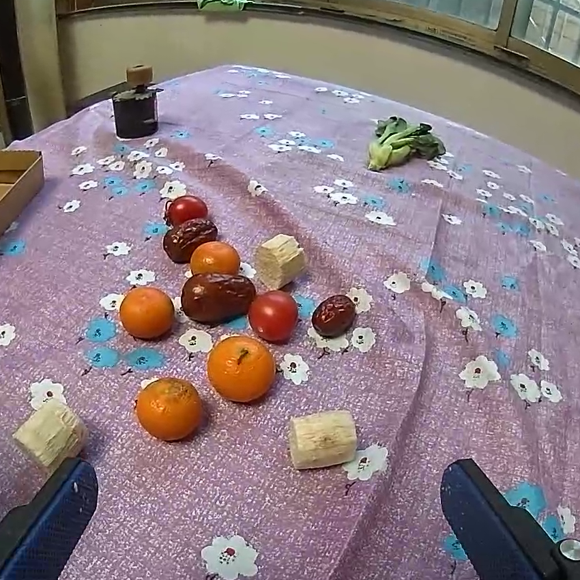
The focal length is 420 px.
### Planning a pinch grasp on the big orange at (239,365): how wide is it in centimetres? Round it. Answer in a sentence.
The estimated width of the big orange at (239,365) is 4 cm.

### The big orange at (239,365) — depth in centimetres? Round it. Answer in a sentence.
Judging by eye, the big orange at (239,365) is 22 cm from the camera.

